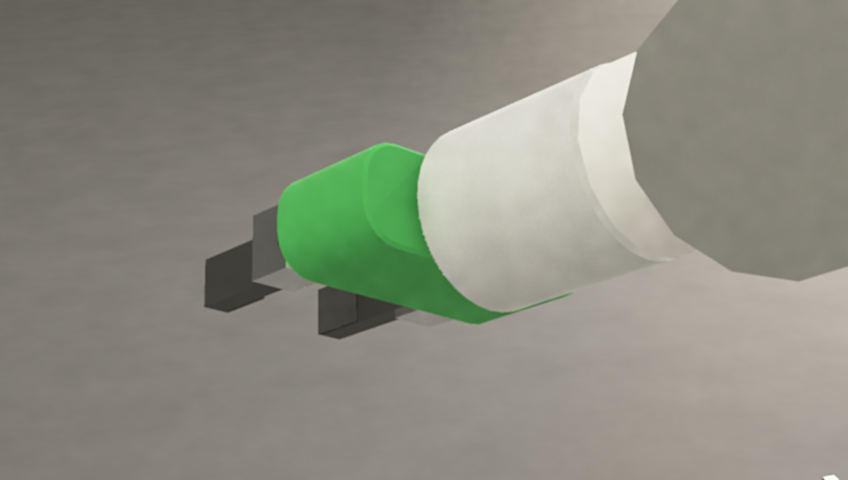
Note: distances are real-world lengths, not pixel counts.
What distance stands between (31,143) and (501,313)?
1.39 m

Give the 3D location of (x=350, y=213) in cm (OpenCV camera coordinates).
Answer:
(-2.6, -0.9, 57.7)

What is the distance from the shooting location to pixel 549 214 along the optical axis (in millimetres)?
546

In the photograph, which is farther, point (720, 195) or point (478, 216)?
point (478, 216)

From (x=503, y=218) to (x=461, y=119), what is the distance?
55.75 inches

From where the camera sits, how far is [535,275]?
567 mm

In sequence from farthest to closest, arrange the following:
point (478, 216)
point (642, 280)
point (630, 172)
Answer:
point (642, 280) > point (478, 216) > point (630, 172)

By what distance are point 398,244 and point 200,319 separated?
808mm

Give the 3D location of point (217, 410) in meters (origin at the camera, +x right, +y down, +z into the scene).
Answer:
(-0.150, 0.124, 1.186)

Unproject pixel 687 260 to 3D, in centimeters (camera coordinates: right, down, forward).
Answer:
(23.5, 1.8, 145.5)

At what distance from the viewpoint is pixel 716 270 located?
1428 mm

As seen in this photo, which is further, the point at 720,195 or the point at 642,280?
the point at 642,280

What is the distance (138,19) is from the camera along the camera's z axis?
8.780 feet

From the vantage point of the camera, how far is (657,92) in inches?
19.04

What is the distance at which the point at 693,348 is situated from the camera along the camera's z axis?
1262 mm

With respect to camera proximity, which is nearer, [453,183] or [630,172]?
[630,172]

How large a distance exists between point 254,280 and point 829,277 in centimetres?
87.6

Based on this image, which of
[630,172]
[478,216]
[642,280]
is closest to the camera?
[630,172]

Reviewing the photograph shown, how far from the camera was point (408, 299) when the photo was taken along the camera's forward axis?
63.3cm

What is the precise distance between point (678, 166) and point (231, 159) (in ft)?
4.53

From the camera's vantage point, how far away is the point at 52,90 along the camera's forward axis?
2202mm

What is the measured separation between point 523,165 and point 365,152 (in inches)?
2.52

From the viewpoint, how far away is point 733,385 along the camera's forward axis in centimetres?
119.3
